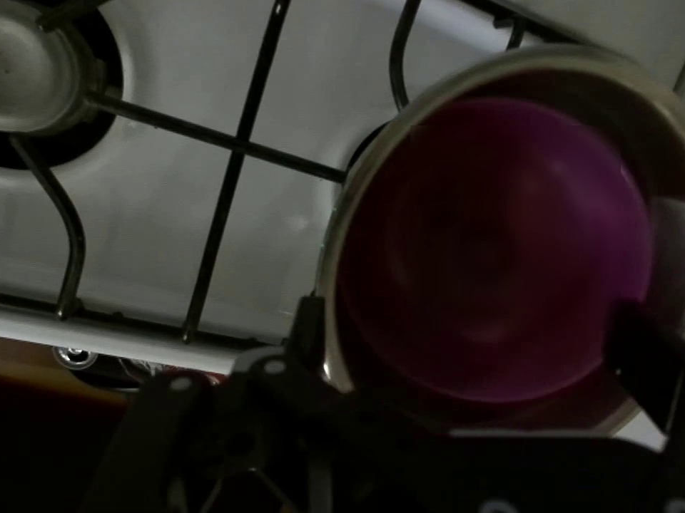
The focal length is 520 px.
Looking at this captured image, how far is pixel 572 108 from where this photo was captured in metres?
0.20

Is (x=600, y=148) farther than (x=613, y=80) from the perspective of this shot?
Yes

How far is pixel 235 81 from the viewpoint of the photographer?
292mm

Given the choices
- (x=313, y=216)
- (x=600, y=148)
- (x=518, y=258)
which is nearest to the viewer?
(x=600, y=148)

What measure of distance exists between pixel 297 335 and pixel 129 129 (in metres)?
0.21

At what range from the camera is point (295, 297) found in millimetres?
334

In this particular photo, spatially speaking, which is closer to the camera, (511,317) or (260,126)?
(511,317)

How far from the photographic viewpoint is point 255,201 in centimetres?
31.3

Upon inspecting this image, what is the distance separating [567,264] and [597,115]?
0.206ft

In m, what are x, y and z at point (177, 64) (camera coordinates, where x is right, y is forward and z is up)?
(-0.088, 0.285, 0.103)

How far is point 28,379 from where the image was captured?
1213mm

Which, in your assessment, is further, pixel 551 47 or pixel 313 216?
pixel 313 216

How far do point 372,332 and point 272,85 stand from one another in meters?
0.15

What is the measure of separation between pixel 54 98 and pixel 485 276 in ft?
0.73

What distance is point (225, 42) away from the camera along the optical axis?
0.28 meters

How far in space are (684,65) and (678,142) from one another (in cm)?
16.5

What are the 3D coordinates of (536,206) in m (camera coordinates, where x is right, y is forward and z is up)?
(0.083, 0.221, 0.021)

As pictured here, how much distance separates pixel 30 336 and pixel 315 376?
0.769ft

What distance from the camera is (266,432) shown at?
0.380 feet

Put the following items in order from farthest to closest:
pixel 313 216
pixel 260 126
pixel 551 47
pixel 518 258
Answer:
1. pixel 313 216
2. pixel 260 126
3. pixel 518 258
4. pixel 551 47

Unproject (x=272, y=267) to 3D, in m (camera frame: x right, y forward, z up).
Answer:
(-0.043, 0.327, -0.007)

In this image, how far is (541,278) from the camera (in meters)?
0.23

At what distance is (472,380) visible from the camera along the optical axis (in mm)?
225
